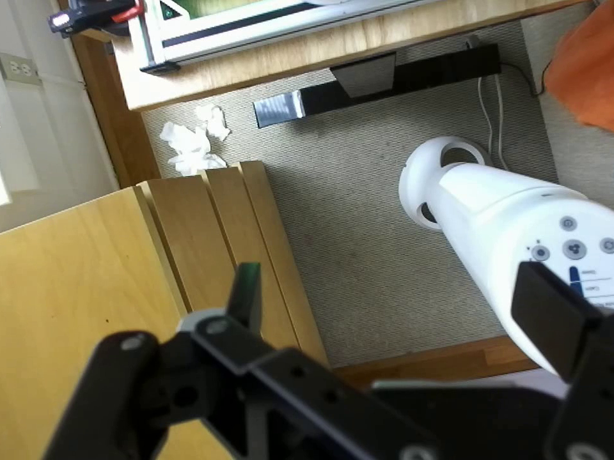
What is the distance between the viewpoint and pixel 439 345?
1.385m

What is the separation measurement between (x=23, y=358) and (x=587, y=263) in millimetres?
750

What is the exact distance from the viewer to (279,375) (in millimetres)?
89

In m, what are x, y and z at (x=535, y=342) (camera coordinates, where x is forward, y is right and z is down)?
(0.148, 0.071, 0.035)

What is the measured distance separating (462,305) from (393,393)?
1345mm

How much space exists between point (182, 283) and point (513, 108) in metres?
0.974

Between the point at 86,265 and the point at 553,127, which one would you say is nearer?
the point at 86,265

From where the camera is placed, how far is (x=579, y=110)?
0.761 meters

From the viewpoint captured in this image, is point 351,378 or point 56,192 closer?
point 56,192

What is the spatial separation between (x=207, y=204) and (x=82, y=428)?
31.14 inches

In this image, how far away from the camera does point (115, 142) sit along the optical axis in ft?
4.700

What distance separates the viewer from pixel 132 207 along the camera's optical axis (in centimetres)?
63.3

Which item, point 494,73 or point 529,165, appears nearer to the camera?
point 494,73

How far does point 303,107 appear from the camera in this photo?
126.1 centimetres

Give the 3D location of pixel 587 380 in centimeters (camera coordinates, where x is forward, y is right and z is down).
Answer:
(8.9, 5.2, 2.8)

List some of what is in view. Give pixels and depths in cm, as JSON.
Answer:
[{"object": "fan", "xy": [492, 216], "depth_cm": 45.6}]

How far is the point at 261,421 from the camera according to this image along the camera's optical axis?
96 mm

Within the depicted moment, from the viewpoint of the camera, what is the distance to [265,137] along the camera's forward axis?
1.358 meters
